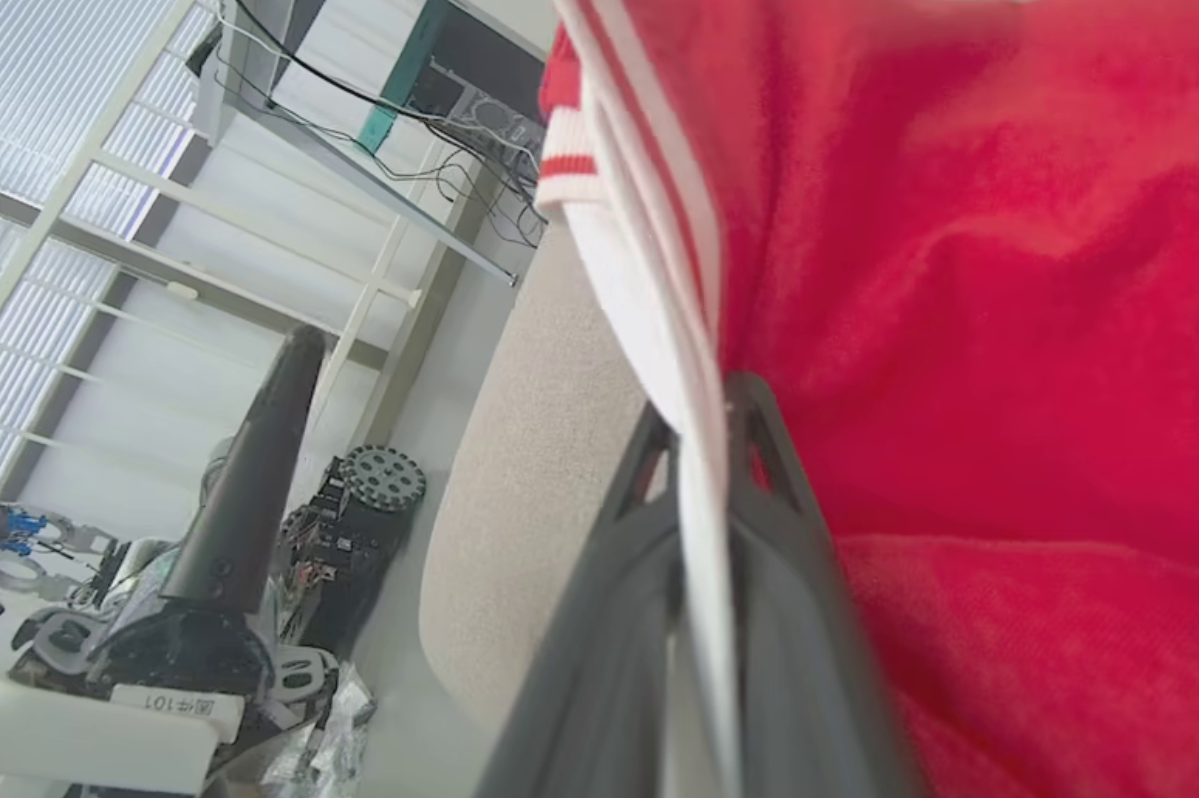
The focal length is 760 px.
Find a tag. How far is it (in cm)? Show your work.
Location: (215, 707)
Edge pixels: (136, 685), (239, 722)
Size in the image = √((239 - 136)² + (722 - 685)²) = 109 px
True size ≈ 2.7 cm
Distance = focal length · true size / size in the image = 760 · 2.7 / 109 = 18.8 cm
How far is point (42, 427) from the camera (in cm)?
176.6
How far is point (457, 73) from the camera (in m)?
1.442
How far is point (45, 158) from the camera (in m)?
1.766
